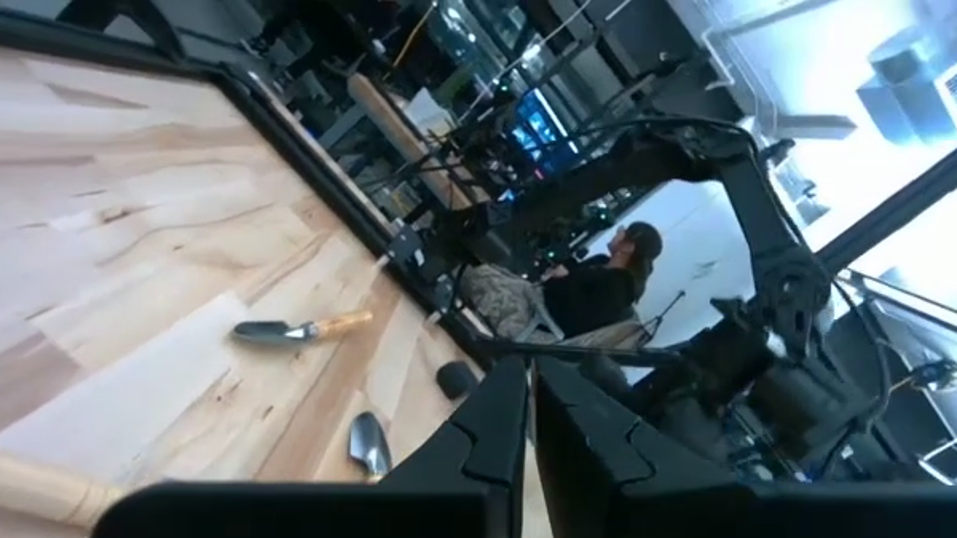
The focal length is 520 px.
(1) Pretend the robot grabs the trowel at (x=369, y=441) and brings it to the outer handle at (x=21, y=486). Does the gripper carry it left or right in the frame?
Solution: left
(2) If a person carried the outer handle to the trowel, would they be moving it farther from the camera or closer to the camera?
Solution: farther
